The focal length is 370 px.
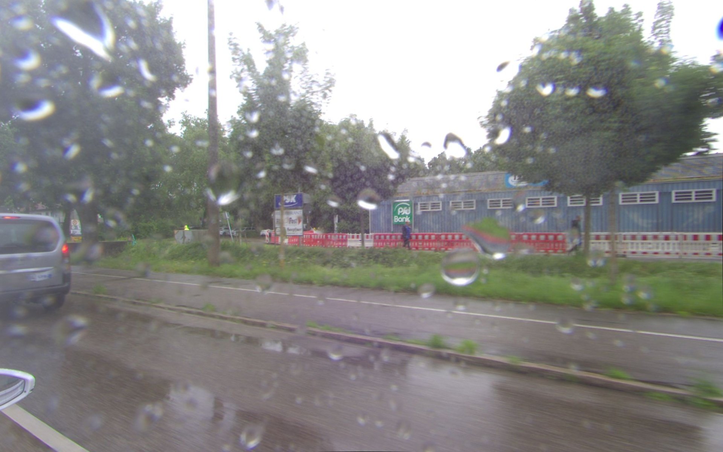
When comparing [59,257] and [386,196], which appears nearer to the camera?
[59,257]

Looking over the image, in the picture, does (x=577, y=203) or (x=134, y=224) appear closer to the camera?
(x=577, y=203)

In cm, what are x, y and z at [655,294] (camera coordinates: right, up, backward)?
(553, -112, -698)

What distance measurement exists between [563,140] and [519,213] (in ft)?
78.1

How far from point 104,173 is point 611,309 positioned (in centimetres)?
1817

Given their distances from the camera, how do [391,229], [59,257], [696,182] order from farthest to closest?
[391,229], [696,182], [59,257]

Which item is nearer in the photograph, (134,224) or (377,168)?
(377,168)

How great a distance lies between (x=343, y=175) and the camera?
17.7 meters

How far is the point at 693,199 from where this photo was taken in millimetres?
24019

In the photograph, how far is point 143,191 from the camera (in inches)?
679

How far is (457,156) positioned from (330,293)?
73.2 metres

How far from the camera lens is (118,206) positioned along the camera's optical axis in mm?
17554

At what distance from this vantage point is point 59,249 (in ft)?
23.0

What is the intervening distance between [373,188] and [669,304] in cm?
1298

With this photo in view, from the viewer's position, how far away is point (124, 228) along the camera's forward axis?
160 ft

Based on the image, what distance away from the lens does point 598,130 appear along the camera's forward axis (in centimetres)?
671

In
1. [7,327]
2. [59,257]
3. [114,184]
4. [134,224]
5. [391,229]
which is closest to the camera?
[7,327]

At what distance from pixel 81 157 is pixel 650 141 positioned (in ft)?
62.7

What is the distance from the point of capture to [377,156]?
705 inches

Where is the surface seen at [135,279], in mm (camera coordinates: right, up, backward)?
(-6791, -1344, -11076)

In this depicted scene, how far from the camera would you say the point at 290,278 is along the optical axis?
1045 centimetres

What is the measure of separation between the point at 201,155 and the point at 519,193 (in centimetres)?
4816

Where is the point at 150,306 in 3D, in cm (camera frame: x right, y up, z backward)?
(-439, -146, -767)
